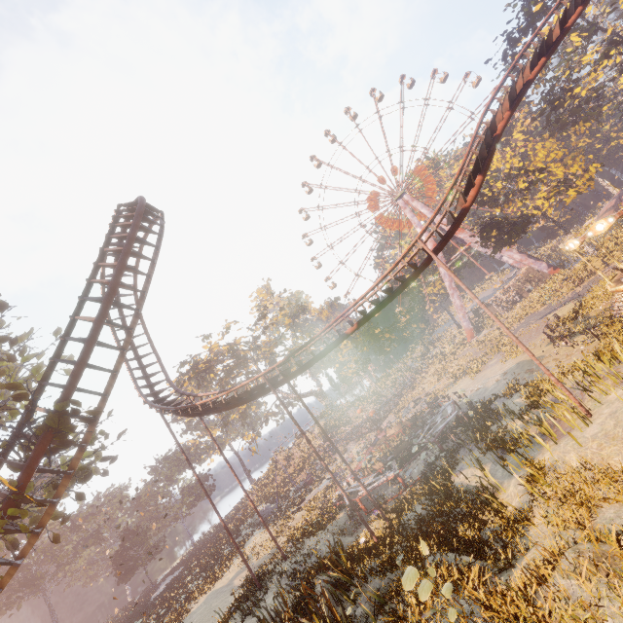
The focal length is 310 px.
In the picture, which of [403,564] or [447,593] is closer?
[447,593]

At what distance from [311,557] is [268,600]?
3074 millimetres

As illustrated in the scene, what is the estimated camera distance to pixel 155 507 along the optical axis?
2502 inches

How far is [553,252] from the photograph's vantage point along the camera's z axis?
67188mm

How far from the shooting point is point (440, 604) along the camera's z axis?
23.5ft

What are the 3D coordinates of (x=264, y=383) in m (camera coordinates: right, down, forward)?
(-2.70, 4.09, 17.83)

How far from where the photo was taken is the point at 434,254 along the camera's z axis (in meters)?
13.7

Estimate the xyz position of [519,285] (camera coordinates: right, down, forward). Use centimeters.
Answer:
(3290, -408, 4931)

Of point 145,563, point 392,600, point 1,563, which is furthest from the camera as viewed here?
point 145,563

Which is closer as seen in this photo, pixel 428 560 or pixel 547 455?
pixel 428 560

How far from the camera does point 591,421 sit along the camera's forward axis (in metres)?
11.4

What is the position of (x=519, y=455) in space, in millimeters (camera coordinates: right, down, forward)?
(8606, 5945, 12898)

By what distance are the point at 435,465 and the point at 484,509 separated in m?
5.45

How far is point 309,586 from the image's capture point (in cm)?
1274

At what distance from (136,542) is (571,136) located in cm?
9872

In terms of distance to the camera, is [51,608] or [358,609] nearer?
[358,609]

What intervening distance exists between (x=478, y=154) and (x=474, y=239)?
4120cm

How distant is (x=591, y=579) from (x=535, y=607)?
1.16m

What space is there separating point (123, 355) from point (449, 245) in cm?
8071

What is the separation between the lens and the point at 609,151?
185 feet

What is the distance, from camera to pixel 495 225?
3734 cm

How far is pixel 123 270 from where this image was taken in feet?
43.8

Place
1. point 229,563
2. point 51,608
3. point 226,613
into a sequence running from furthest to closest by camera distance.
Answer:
point 51,608 → point 229,563 → point 226,613
